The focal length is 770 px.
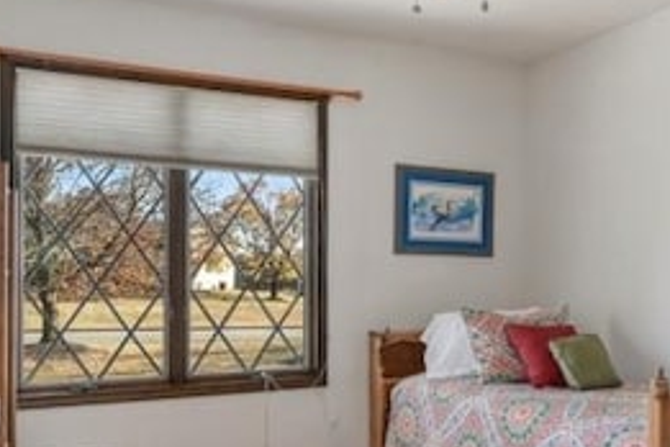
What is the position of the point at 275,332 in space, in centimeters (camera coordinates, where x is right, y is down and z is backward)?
(-29, 60, -429)

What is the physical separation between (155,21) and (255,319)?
1588 millimetres

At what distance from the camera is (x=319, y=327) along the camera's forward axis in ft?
14.1

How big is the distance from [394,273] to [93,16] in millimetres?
1997

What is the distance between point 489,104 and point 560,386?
1.94 metres

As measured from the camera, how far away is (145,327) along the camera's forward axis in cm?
406

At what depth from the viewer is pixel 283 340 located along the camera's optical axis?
431cm

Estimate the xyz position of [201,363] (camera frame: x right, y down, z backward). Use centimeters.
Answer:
(-66, 73, -412)

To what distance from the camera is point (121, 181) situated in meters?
4.07

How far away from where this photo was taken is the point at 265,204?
4.30 metres

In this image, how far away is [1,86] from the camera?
12.6 feet

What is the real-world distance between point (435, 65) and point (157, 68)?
1571 mm

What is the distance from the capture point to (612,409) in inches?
111

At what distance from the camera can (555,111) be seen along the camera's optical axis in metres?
4.56

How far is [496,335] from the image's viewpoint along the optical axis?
3865mm

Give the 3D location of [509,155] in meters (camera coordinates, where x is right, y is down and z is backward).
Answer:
(1.12, -0.43, -4.78)

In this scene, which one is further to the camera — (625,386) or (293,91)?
(293,91)

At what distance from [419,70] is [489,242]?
3.66 ft

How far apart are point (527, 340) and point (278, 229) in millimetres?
1492
